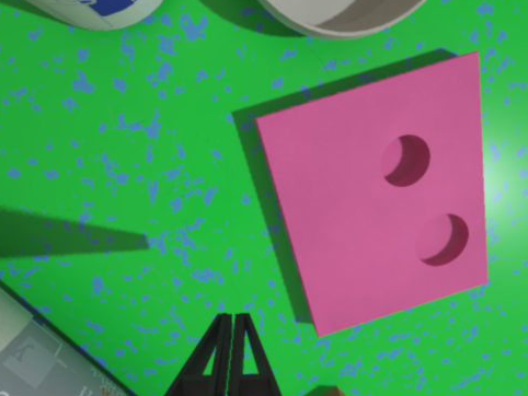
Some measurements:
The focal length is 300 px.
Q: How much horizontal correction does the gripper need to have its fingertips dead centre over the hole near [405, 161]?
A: Around 9 cm
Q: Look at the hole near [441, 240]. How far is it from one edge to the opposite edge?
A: Around 3 cm
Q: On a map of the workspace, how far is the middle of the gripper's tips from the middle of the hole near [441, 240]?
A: Around 11 cm
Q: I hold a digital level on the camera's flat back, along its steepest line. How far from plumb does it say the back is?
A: Around 74 degrees
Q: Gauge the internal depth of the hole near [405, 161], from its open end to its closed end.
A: Around 1 cm
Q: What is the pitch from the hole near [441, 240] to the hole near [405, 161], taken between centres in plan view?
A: Around 5 cm
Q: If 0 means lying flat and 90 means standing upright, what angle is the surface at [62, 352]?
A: Around 71 degrees
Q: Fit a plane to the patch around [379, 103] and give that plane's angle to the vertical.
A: Around 90 degrees
